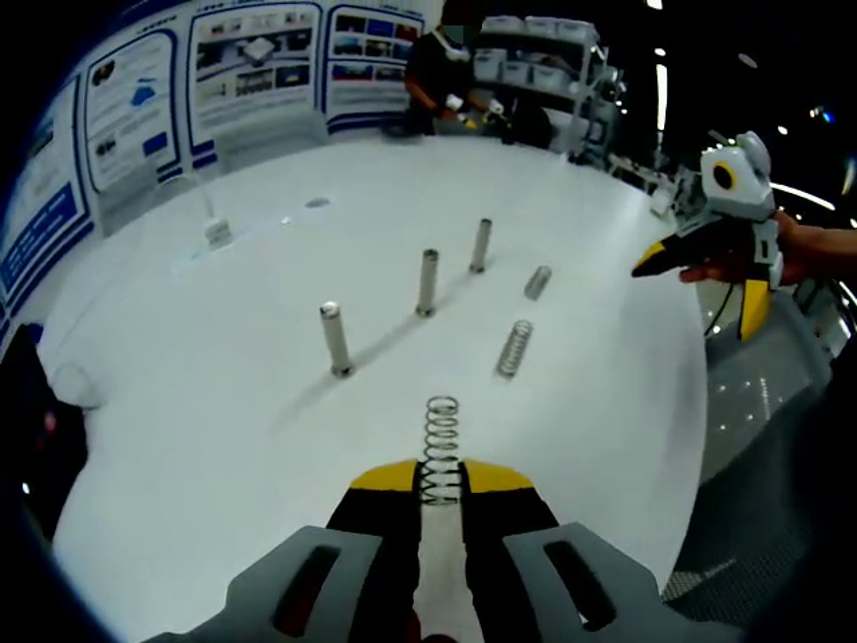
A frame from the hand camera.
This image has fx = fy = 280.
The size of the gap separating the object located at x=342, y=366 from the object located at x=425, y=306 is 0.074 metres.
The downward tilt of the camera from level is 44°.
